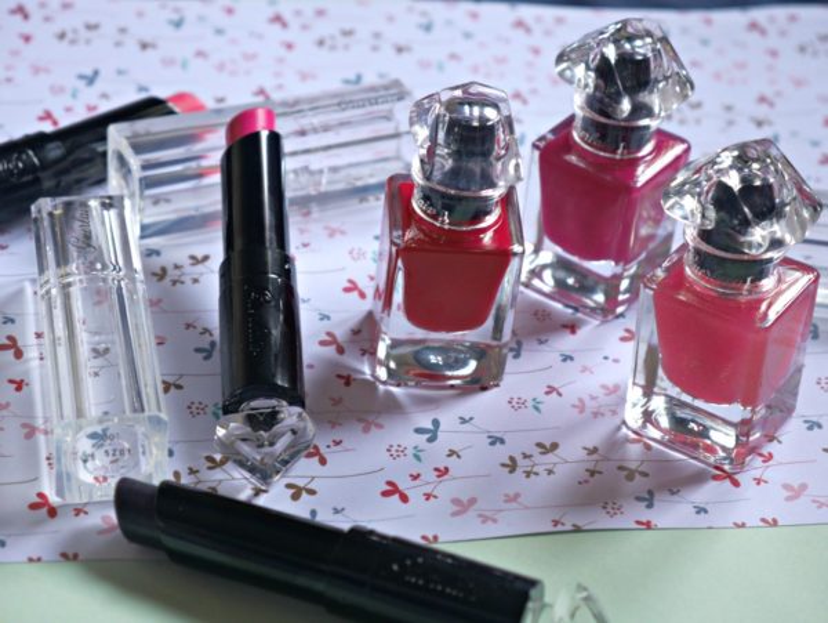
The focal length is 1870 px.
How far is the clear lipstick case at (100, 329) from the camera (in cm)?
38.9
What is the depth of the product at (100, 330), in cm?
38.9
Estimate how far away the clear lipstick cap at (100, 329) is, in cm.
38.9
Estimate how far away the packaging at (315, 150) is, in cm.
46.6
